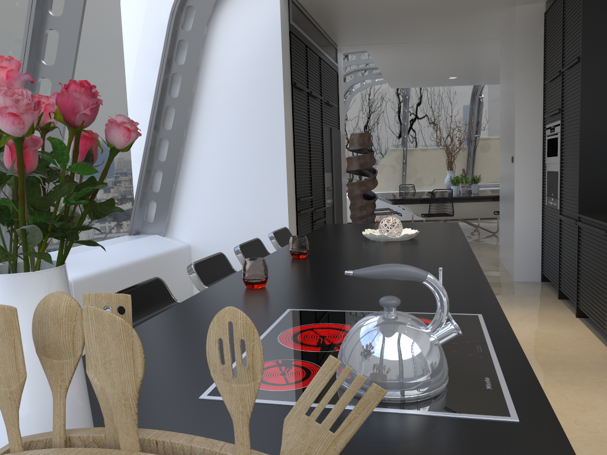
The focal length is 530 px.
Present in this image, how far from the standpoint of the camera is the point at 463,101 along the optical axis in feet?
39.3

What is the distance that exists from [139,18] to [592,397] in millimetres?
4098

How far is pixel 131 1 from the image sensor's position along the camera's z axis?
405 centimetres

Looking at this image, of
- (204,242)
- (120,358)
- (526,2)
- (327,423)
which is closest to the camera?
(327,423)

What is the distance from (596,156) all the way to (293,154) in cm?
251

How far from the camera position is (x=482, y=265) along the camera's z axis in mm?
6704

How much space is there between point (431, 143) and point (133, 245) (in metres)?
9.33

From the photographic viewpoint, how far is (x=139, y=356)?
1.60 ft

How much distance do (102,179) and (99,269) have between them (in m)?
3.09

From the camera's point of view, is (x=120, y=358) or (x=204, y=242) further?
(x=204, y=242)

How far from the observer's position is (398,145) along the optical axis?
12.4m

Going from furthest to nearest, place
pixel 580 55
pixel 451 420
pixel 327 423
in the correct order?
pixel 580 55 > pixel 451 420 > pixel 327 423

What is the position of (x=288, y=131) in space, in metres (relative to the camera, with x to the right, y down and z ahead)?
(-0.14, -0.87, 4.73)

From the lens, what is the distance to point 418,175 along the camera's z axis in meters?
12.6

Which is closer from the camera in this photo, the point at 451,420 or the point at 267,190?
the point at 451,420

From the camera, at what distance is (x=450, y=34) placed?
21.4 ft

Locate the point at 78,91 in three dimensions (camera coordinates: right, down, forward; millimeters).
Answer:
(-304, -184, 711)

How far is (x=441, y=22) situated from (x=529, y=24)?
96 cm

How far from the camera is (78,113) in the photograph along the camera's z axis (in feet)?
2.32

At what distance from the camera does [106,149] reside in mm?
4266

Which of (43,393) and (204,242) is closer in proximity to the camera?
(43,393)

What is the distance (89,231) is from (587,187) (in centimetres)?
405

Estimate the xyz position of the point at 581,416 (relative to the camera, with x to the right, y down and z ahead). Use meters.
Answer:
(1.39, 0.95, 2.64)
